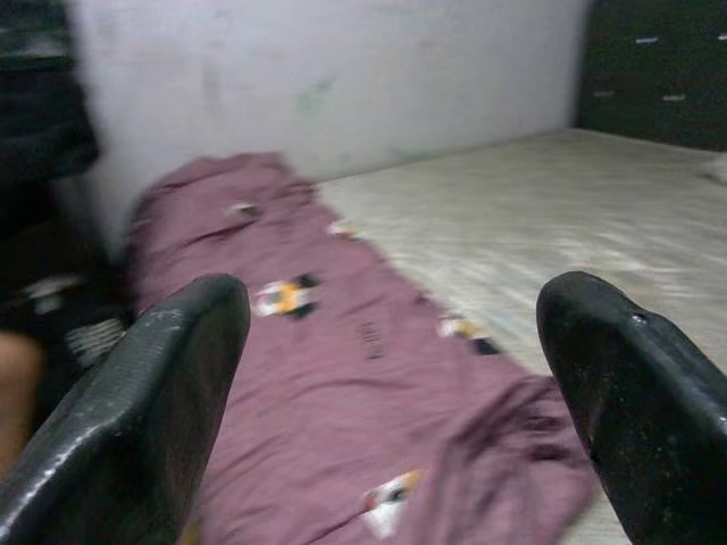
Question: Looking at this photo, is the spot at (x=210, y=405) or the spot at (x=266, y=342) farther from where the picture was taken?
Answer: The spot at (x=266, y=342), by depth.

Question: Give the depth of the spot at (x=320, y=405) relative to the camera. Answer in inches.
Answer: Somewhere near 23.7 in.

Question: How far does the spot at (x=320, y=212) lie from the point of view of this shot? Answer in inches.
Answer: Approximately 46.8 in.

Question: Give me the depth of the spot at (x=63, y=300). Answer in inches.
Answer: Looks like 39.3 in.

